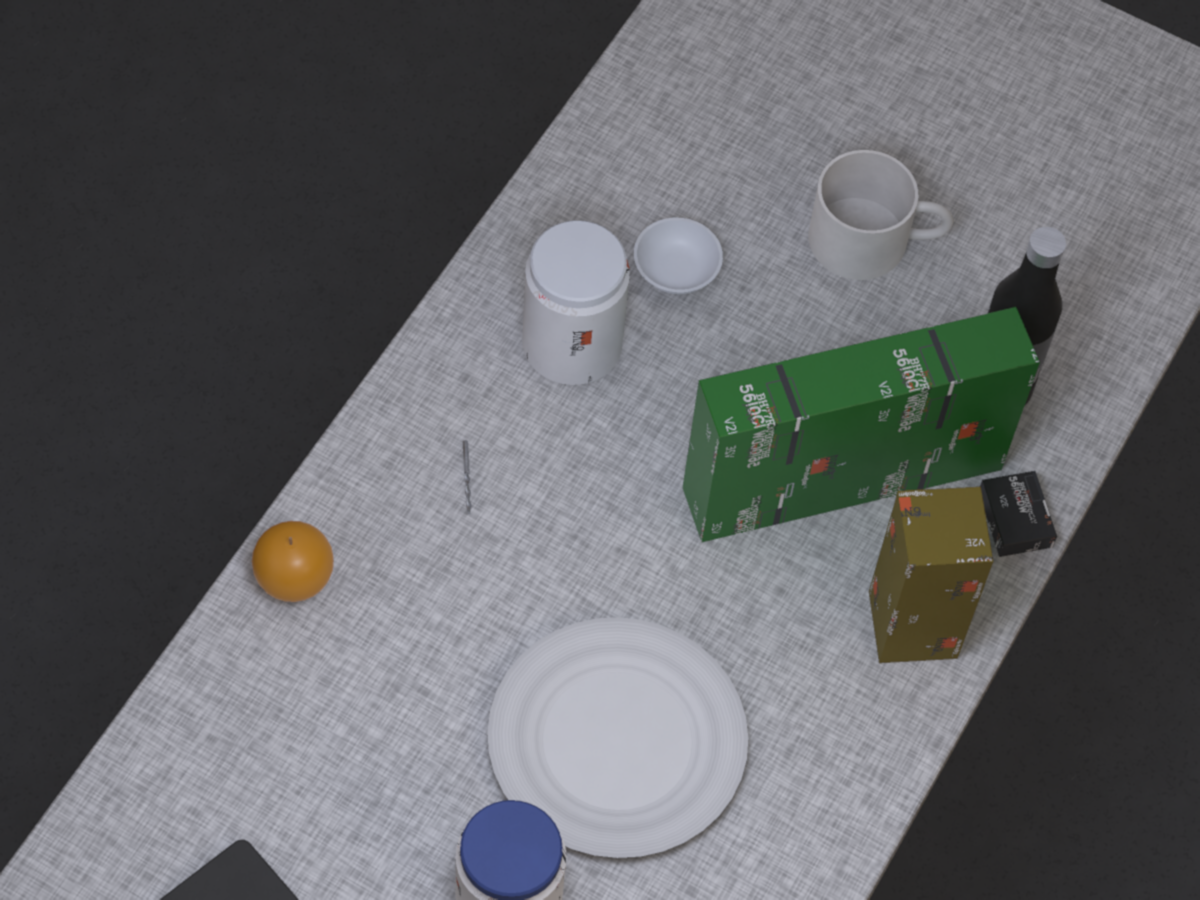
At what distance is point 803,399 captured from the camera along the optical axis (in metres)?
2.313

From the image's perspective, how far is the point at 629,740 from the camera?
92.71 inches

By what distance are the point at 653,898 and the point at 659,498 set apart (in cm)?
36.8

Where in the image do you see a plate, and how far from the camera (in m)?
(619, 735), 2.357 m

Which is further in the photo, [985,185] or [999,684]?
[999,684]

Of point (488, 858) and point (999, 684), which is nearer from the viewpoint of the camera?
point (488, 858)

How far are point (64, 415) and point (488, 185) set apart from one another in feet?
1.933

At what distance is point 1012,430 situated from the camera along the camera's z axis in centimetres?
243.9

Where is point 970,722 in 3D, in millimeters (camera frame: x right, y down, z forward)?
(410, 302, 3135)

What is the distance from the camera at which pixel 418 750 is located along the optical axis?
234.6cm

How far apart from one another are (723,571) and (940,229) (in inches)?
15.54

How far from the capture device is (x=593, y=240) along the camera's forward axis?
2.434 m

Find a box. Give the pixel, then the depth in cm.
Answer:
(930,574), 226.3 cm

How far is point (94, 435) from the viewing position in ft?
10.696

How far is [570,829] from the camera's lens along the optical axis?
2304 millimetres

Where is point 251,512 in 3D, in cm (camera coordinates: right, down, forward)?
(-39.6, 7.1, 322.1)

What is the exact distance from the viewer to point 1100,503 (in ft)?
10.759

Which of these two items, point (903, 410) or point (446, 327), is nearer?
point (903, 410)

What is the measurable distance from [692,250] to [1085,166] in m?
0.389
